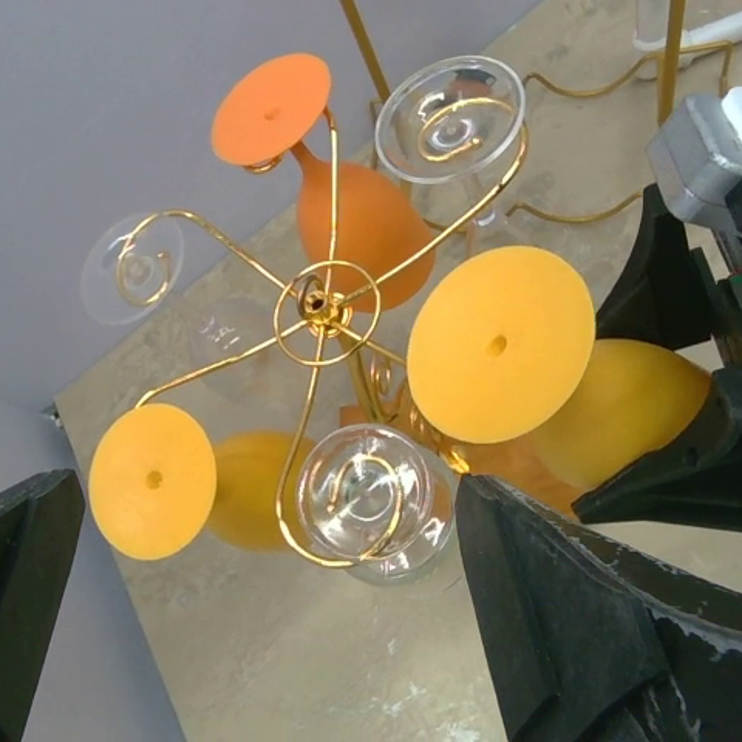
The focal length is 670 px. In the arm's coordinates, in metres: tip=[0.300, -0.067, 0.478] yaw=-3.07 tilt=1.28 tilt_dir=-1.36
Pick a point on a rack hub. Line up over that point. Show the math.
Rack hub: pixel (317, 302)
Going straight down, the gripper lands at: (525, 616)
Gap right in the image ≈ -0.046 m
Gap up in the image ≈ 0.131 m
Image right, in the arm's axes = (cos(yaw), sin(yaw)) = (cos(-3.07), sin(-3.07)) = (-0.997, -0.072)
Image up, in the arm's axes = (-sin(yaw), cos(yaw)) = (0.072, -0.997)
Move = gap right × image right + gap up × image up = -0.046 × (-0.997, -0.072) + 0.131 × (0.072, -0.997) = (0.055, -0.127) m
Target = tip + move = (0.300, -0.067) + (0.055, -0.127) = (0.355, -0.194) m
Distance to move = √(0.055² + (-0.127)²) = 0.138 m
Lined up before moving (within 0.02 m)? 0.138 ≥ 0.02, so no
